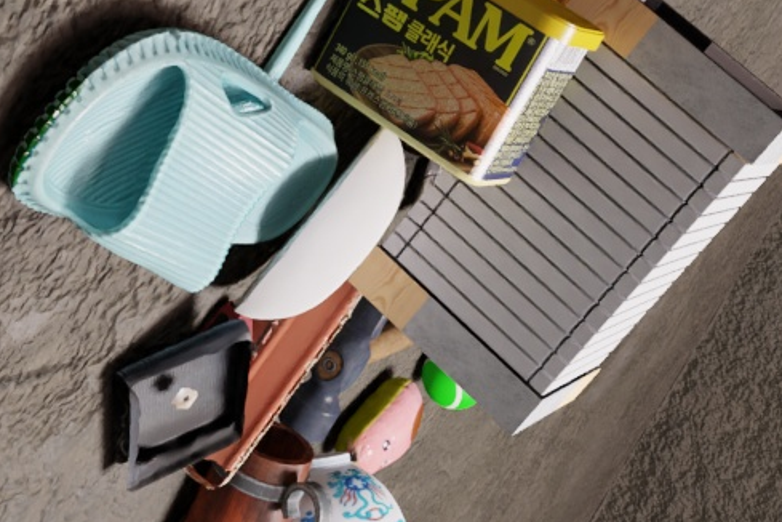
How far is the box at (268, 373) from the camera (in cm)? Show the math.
Endpoints: (347, 282), (202, 486)
Actual size ~ 17.2 cm
Size in the image = sqrt((347 - 202)**2 + (486 - 282)**2) = 250 px
Focal length ~ 1470 px
Depth = focal length * actual size / size in the image = 1470 * 17.2 / 250 = 101.1 cm
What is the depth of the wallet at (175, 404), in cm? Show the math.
Endpoints: (245, 321), (131, 490)
Actual size ~ 12.8 cm
Size in the image = sqrt((245 - 131)**2 + (490 - 321)**2) = 204 px
Depth = focal length * actual size / size in the image = 1470 * 12.8 / 204 = 92.2 cm
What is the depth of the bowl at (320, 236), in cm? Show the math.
Endpoints: (398, 139), (249, 319)
Actual size ~ 14.5 cm
Size in the image = sqrt((398 - 249)**2 + (319 - 139)**2) = 234 px
Depth = focal length * actual size / size in the image = 1470 * 14.5 / 234 = 91.1 cm
